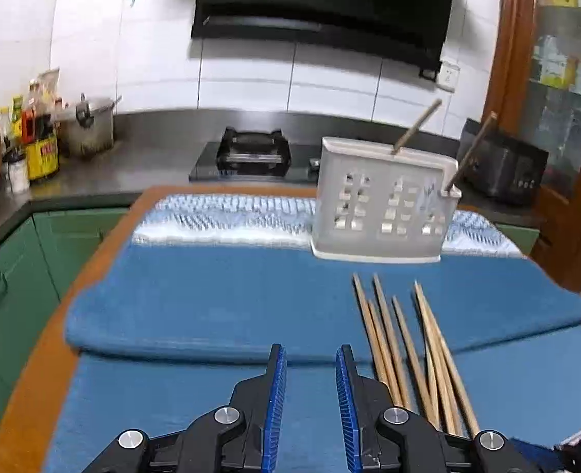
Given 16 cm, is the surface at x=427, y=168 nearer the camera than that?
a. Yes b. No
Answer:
b
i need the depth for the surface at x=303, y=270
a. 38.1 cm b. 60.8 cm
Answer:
a
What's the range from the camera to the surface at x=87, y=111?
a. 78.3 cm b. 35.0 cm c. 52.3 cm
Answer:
a
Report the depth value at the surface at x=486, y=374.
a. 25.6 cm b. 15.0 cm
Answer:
a
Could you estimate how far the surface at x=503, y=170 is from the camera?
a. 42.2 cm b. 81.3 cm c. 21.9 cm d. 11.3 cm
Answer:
b
